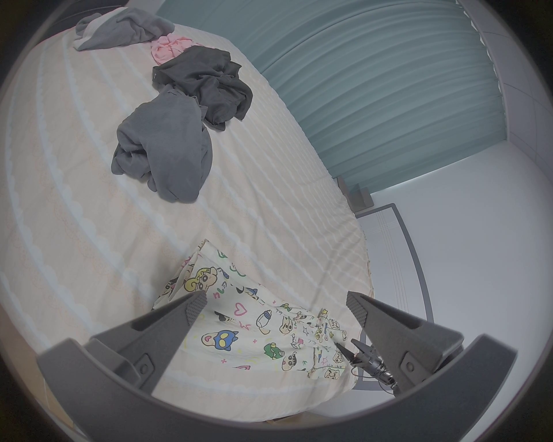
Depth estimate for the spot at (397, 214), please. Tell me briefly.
The camera is 1153 millimeters from the spot at (397, 214).
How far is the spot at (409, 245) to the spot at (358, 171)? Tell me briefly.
Looks like 933 millimeters.
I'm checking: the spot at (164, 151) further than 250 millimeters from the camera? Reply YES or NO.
NO
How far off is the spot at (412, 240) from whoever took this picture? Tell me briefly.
Maybe 915 millimeters.
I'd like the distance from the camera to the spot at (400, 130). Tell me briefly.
The depth is 1020 millimeters.
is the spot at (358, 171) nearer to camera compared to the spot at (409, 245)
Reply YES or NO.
NO
